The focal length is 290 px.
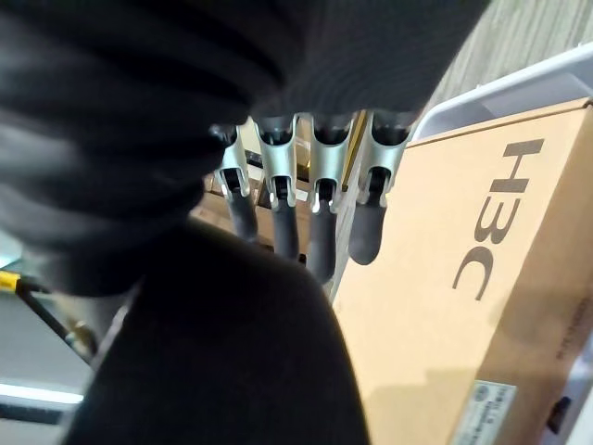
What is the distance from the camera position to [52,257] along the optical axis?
0.063 meters

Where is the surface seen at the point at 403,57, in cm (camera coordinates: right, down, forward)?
(3.0, -4.5, 7.3)

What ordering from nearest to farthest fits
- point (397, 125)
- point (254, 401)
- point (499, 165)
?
point (254, 401), point (397, 125), point (499, 165)

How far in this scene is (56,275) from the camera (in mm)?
65

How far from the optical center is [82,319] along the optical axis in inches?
2.85

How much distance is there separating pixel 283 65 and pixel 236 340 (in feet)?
0.198

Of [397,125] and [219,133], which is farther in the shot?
[397,125]

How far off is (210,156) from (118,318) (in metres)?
0.040

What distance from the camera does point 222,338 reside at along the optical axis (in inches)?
2.40

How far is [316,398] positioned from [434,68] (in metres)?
0.088

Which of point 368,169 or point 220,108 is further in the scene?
point 368,169

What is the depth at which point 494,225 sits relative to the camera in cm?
30.7

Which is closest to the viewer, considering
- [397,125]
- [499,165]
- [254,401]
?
[254,401]

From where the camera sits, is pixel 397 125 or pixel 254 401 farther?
pixel 397 125

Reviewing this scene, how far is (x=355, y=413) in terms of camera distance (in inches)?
2.46

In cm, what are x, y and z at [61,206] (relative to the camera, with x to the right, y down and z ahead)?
(-4.4, -0.6, 5.7)

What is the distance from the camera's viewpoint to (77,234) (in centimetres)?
6.0

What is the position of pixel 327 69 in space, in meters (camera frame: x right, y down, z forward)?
(0.011, -0.042, 0.072)

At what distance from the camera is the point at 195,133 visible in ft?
0.199

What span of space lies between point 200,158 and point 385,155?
0.081 metres

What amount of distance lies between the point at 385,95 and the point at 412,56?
1.2cm

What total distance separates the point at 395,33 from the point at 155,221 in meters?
0.069

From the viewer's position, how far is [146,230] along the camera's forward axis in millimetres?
65
